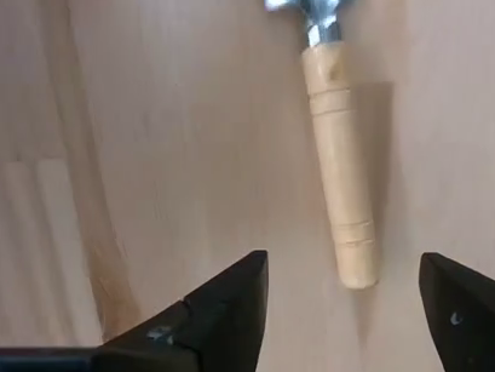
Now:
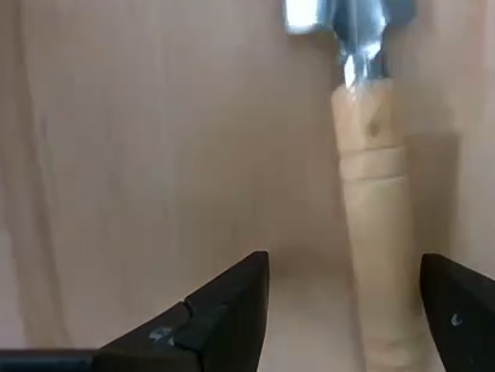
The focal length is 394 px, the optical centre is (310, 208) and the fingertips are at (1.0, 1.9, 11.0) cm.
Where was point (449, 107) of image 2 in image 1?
[385, 64]
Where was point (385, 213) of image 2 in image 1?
[344, 136]
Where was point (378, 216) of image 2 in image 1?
[339, 138]
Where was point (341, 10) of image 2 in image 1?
out of view
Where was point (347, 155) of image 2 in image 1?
[315, 96]
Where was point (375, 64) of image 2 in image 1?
[332, 32]
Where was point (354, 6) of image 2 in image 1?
out of view
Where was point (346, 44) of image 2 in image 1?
[311, 16]
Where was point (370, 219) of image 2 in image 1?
[334, 141]
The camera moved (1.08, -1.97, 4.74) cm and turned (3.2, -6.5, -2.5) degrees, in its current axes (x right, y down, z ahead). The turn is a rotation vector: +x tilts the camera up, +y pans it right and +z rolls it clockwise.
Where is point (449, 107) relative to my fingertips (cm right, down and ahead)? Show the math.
In image 1: (385, 64)
Lens distortion: small
Without the rotation = (385, 64) rotated by (-3.2, 6.5, 2.5) degrees = (437, 89)
Disparity in y = 89 − 107 = -18 px
Pixels from centre = 89 − 208 = -119 px
Depth = (focal length × move down − pixels from centre × move ahead) / disparity = (394 × (-1.97) − (-119) × 4.74) / (-18) = (-776.18 − (-564.06)) / (-18) = -212.12 / (-18) = 11.8 cm
Right of the camera = (x − centre x) × depth / focal length = (449 − 310) × 11.8 / 394 = 4.2 cm
Down from the camera = (y − centre y) × depth / focal length = (107 − 208) × 11.8 / 394 = -3.0 cm
From the fingertips = (right, down, depth) − fingertips = (4.2, -3.0, 11.8) − (1.0, 1.9, 11.0) = (3.2, -4.9, 0.8) cm
Would closing now pinch that exact spot? no
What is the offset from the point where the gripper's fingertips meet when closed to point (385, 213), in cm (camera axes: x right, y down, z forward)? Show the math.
In image 1: (344, 136)
Lens distortion: small
Without the rotation = (344, 136) rotated by (-3.2, 6.5, 2.5) degrees = (392, 160)
Disparity in y = 160 − 213 = -53 px
Pixels from centre = 160 − 208 = -48 px
Depth = (focal length × move down − pixels from centre × move ahead) / disparity = (394 × (-1.97) − (-48) × 4.74) / (-53) = (-776.18 − (-227.52)) / (-53) = -548.66 / (-53) = 10.4 cm
Right of the camera = (x − centre x) × depth / focal length = (385 − 310) × 10.4 / 394 = 2.0 cm
Down from the camera = (y − centre y) × depth / focal length = (213 − 208) × 10.4 / 394 = 0.1 cm
From the fingertips = (right, down, depth) − fingertips = (2.0, 0.1, 10.4) − (1.0, 1.9, 11.0) = (1.0, -1.8, -0.6) cm
Would closing now pinch that exact spot? no
